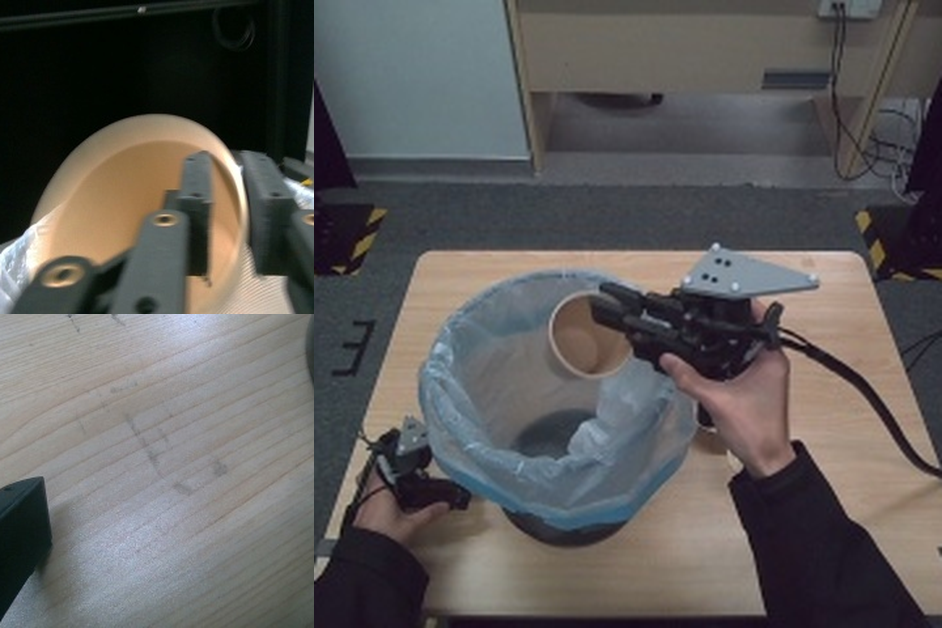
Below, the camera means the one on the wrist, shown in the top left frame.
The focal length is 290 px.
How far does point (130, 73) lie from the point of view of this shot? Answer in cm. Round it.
130 centimeters
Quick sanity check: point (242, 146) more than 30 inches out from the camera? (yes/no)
yes
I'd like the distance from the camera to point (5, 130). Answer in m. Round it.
1.21 meters
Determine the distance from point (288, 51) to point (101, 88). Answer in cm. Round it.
95 centimeters
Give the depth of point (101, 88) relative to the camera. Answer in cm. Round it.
128 centimeters
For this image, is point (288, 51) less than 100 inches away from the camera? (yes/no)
yes
